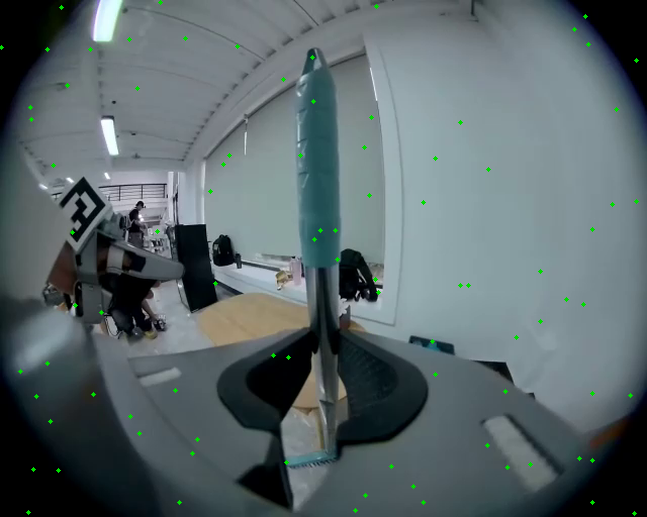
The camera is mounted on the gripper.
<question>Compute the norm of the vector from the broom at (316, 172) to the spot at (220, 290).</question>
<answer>Approximately 2851 mm.</answer>
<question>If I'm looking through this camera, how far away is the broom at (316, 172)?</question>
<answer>Around 72 mm.</answer>
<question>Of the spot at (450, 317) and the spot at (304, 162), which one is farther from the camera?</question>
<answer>The spot at (450, 317) is the more distant one.</answer>
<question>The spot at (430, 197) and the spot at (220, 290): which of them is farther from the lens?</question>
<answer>The spot at (220, 290) is the farther one.</answer>
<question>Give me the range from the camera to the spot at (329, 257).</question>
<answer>83 mm from the camera.</answer>
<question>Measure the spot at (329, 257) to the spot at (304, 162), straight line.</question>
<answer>My estimate is 54 mm.</answer>
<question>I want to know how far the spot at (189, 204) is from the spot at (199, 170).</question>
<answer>Best guess: 799 mm.</answer>
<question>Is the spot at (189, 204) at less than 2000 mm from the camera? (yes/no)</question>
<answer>no</answer>
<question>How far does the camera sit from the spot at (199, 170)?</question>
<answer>That's 2510 mm.</answer>
